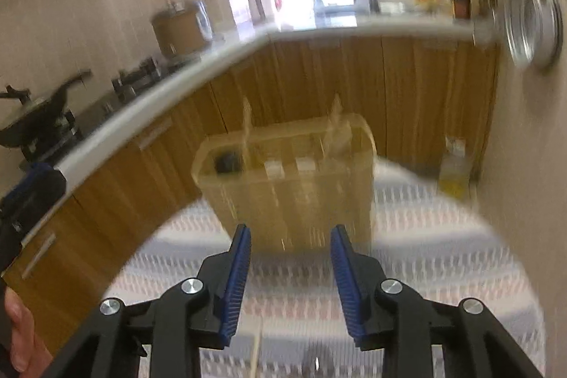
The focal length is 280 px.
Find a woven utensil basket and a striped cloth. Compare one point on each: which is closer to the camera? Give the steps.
Woven utensil basket: at (302, 178), depth ≈ 26.7 cm
Striped cloth: at (430, 243), depth ≈ 32.6 cm
Depths: 26.7 < 32.6
Closer: woven utensil basket
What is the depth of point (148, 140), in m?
0.715
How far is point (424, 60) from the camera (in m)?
0.994
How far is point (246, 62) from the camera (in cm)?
109.5
